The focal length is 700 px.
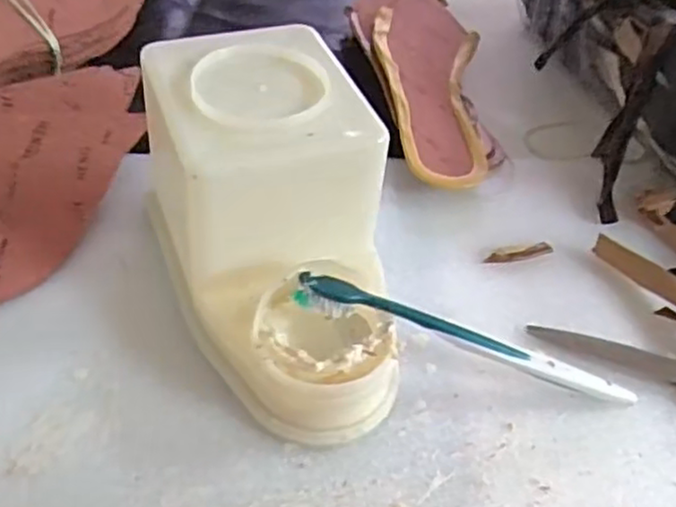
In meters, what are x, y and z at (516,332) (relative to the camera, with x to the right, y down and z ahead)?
(0.101, 0.045, 0.397)

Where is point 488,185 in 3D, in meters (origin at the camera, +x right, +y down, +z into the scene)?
(0.102, -0.046, 0.477)

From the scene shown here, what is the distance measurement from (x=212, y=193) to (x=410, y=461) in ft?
0.52

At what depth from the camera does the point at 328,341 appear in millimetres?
356

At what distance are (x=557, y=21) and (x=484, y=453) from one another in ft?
1.34

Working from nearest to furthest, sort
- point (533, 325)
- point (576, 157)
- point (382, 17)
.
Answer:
point (533, 325)
point (576, 157)
point (382, 17)

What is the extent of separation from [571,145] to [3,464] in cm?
42.2

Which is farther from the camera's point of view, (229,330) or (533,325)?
(533,325)

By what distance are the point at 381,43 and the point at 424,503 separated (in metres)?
0.37

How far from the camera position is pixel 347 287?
1.114ft

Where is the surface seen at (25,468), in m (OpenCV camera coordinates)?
(-0.140, 0.097, 0.316)

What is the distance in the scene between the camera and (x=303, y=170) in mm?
322

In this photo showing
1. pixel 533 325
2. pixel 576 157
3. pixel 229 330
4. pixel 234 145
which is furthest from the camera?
pixel 576 157

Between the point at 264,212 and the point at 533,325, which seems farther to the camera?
the point at 533,325

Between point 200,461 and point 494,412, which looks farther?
point 494,412

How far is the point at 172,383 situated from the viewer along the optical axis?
13.81 inches

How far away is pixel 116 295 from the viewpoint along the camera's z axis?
0.39 m

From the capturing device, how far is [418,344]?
0.38 metres

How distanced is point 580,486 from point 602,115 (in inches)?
13.00

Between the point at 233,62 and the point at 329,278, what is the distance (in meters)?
0.12

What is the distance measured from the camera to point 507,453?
344 millimetres

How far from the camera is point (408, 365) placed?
37.5 cm

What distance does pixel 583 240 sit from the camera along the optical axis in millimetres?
448
